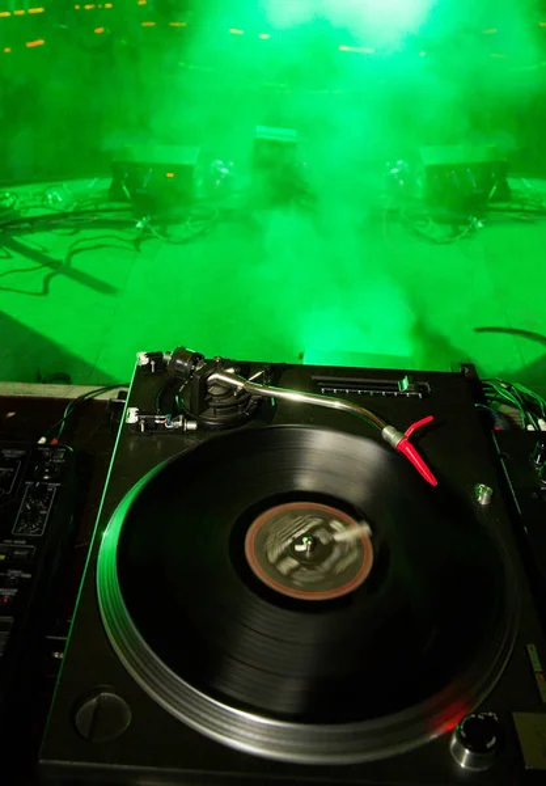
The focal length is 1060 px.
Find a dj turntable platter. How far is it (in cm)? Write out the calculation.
Location: (305, 596)
Edge pixels: (101, 553), (509, 639)
Size in pixels = sqrt((509 - 101)^2 + (639 - 553)^2) = 417 px
Actual size: about 32.8 cm
Distance from the camera = focal length * actual size / size in pixels = 1060 * 32.8 / 417 = 83.4 cm
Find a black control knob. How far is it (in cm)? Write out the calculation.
Location: (477, 740)
Edge pixels: (464, 768), (490, 713)
Size in pixels = sqrt((490 - 464)^2 + (768 - 713)^2) = 61 px
Actual size: about 4.2 cm
Distance from the camera = focal length * actual size / size in pixels = 1060 * 4.2 / 61 = 73.0 cm
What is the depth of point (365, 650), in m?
0.799
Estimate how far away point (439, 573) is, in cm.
85.5
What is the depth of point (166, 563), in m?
0.861
